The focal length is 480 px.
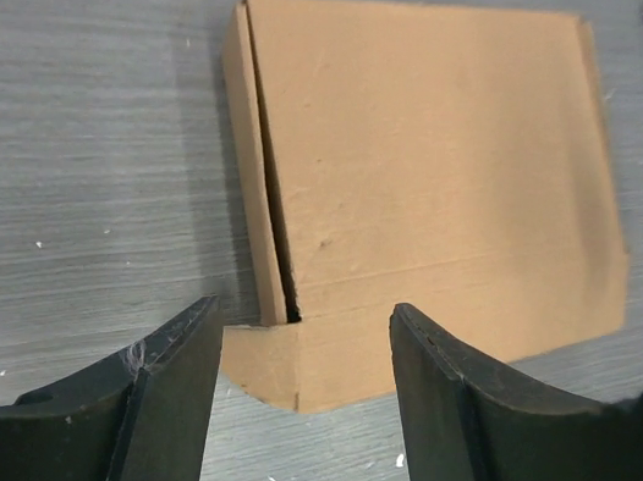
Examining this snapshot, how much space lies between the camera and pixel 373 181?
277 mm

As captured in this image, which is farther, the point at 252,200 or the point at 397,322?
the point at 252,200

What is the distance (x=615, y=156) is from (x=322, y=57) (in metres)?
0.327

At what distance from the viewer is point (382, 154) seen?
0.280m

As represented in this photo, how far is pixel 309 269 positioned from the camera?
258 mm

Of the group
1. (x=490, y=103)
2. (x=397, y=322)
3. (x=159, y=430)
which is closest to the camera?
(x=159, y=430)

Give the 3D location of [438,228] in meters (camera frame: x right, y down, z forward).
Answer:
(0.071, -0.007, 0.293)

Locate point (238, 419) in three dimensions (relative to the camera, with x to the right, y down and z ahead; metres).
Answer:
(-0.052, 0.113, 0.297)

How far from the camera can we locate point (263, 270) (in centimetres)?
27.4

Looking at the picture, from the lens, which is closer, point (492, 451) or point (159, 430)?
point (492, 451)

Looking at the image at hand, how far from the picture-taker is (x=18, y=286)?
26.0 centimetres

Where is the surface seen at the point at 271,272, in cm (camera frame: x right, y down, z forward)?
(-2.7, 1.8, 26.1)

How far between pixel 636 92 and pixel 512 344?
31.8 cm

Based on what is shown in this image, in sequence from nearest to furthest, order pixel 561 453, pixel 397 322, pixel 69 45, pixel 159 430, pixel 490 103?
pixel 561 453 → pixel 159 430 → pixel 397 322 → pixel 69 45 → pixel 490 103

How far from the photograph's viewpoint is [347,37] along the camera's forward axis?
0.278 metres

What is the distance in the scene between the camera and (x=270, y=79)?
0.258 m

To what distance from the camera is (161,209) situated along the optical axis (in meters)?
0.293

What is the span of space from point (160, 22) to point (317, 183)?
5.99 inches

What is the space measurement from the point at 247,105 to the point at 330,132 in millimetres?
48

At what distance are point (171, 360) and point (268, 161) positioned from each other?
0.593 ft

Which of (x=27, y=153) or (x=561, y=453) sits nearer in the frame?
(x=561, y=453)

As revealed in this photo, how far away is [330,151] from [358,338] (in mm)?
106

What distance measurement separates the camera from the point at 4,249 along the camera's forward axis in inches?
10.18
